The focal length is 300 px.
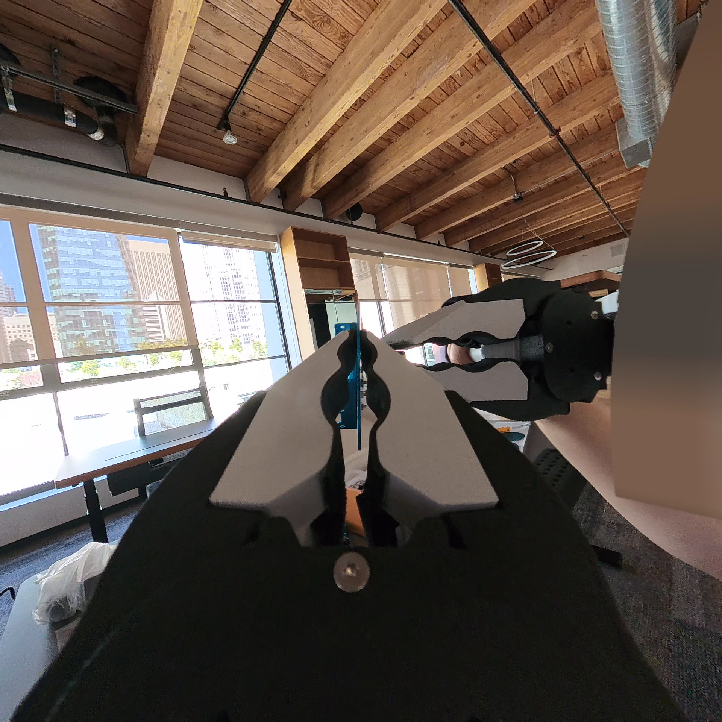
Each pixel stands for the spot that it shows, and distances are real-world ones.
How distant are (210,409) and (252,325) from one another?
6.776ft

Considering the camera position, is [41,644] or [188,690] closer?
[188,690]

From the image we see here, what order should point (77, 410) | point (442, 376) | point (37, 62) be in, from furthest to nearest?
point (77, 410) → point (37, 62) → point (442, 376)

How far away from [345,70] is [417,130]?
1.228m

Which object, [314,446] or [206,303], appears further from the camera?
[206,303]

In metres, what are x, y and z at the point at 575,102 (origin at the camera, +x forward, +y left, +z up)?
(3.332, -2.360, 2.848)

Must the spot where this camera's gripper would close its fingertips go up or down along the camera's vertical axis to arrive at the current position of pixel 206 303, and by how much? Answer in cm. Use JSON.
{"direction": "up", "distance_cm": 69.4}

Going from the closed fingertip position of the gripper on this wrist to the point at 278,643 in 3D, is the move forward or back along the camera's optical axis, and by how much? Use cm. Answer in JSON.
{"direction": "back", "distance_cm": 11.0}

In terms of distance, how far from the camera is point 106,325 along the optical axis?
3.048 meters

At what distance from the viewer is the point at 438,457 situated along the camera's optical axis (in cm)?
7.4

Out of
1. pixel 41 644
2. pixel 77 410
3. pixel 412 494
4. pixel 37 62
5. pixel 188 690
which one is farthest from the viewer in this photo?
pixel 77 410

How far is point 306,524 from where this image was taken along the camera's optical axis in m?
0.075

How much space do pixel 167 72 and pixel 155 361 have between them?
250.4 centimetres

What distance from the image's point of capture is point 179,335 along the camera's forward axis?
348.9cm

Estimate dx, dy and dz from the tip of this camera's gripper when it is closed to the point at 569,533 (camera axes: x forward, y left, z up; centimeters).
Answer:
(-9.4, -4.1, -4.8)

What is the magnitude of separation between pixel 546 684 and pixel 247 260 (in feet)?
15.084

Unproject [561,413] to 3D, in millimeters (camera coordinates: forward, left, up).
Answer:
(197, -130, -34)

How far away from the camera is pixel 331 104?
2.622 m

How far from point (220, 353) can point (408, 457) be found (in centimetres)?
412.3

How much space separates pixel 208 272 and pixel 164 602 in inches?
169.39

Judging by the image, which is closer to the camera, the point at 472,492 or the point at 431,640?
the point at 431,640

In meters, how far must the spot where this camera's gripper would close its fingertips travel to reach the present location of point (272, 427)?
0.081

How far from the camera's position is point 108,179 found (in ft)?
9.503

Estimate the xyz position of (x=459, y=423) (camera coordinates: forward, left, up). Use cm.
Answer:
(8.4, -2.7, -1.7)

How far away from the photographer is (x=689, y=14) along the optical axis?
2.597 meters

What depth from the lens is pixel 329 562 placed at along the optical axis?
0.169ft

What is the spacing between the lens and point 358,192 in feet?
13.562
